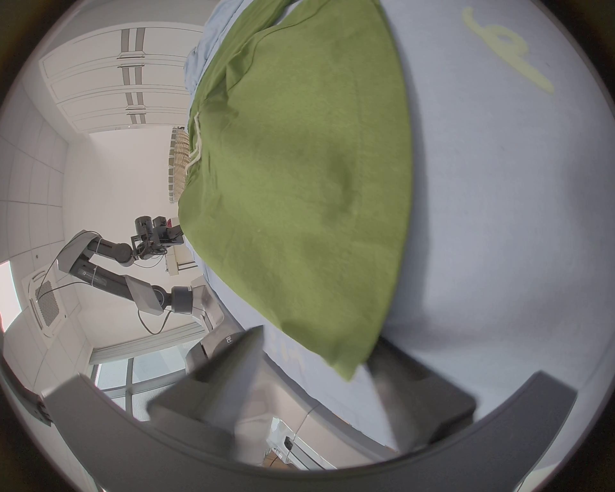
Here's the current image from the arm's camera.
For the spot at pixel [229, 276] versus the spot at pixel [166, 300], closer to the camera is the spot at pixel [229, 276].
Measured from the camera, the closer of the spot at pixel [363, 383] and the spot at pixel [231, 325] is the spot at pixel [363, 383].
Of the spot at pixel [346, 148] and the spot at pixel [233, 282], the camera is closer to the spot at pixel [346, 148].
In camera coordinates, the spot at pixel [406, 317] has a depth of 0.061 metres.
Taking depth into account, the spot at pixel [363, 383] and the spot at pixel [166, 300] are 0.524 metres apart.
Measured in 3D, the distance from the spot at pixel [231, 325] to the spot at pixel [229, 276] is 0.189 metres.
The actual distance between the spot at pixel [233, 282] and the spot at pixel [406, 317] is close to 0.131 metres.
